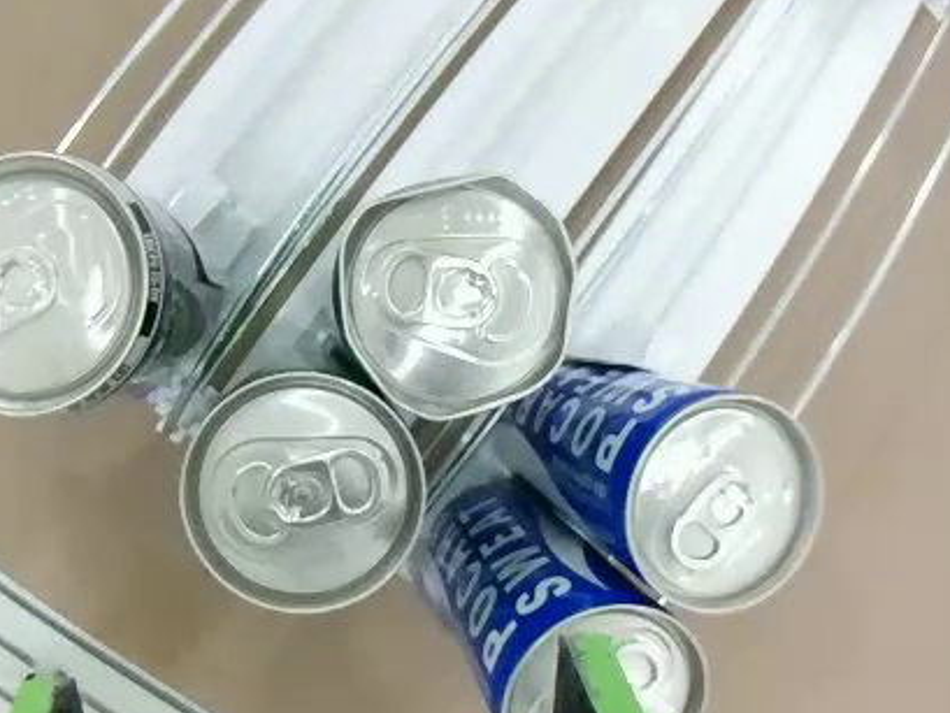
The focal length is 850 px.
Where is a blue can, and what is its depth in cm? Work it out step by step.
Position in the image: (507, 572)
Opposite edges: (474, 667), (626, 587)
Size in the image = sqrt((626 - 474)^2 + (667 - 587)^2) = 172 px
Real size ≈ 4.2 cm
Distance = focal length * real size / size in the image = 850 * 4.2 / 172 = 20.8 cm
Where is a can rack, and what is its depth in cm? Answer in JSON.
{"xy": [275, 272], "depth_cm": 29.4}
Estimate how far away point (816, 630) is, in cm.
34.7
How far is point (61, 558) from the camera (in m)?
0.31
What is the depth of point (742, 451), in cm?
18.3
